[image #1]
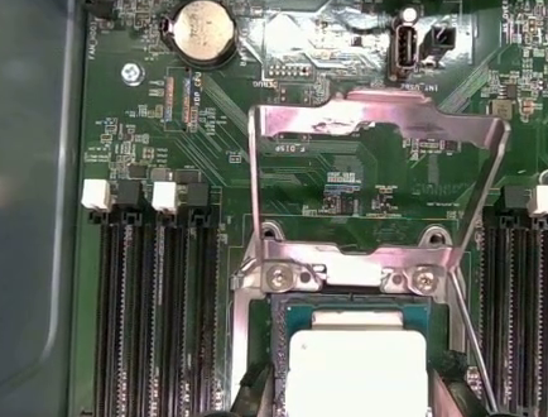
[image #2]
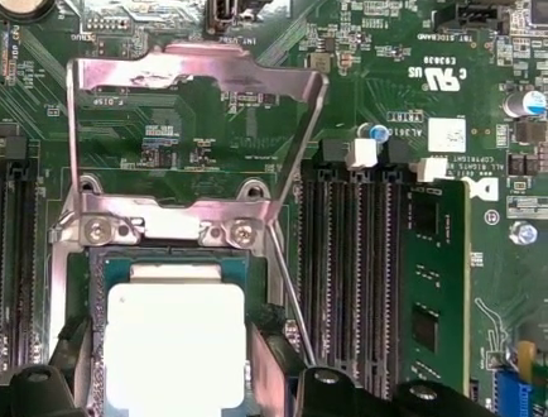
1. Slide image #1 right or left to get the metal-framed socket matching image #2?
Left.
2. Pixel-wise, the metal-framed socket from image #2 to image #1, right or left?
Right.
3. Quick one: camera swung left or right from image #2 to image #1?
Left.
